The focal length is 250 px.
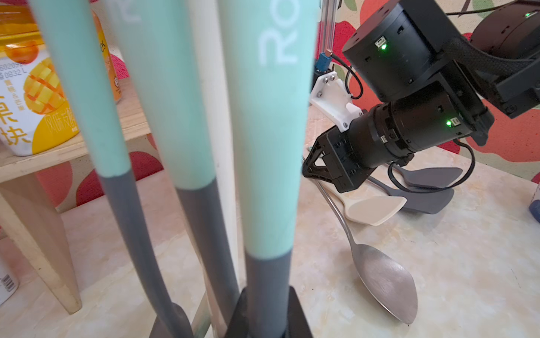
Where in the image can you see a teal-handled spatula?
[271,130]

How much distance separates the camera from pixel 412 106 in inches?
7.76

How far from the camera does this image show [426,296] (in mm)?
354

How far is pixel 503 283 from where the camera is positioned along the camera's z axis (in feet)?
1.21

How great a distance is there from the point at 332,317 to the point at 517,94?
0.967 ft

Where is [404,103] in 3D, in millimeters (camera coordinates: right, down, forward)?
(110, -50, 203)

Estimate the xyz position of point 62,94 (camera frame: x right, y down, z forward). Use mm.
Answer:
(-205, -70, 242)

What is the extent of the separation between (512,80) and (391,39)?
7.4 cm

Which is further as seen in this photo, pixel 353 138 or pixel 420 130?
pixel 353 138

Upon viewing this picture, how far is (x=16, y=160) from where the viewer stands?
232 mm

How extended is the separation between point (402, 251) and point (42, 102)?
49.2cm

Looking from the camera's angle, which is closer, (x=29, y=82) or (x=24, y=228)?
(x=29, y=82)

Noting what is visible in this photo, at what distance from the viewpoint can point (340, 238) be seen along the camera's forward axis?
1.401 ft

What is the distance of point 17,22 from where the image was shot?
20.6 centimetres

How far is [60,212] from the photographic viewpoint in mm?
485

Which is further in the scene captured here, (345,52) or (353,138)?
(353,138)

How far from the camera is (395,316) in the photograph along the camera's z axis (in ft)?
1.08

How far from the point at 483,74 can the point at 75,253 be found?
1.805 ft
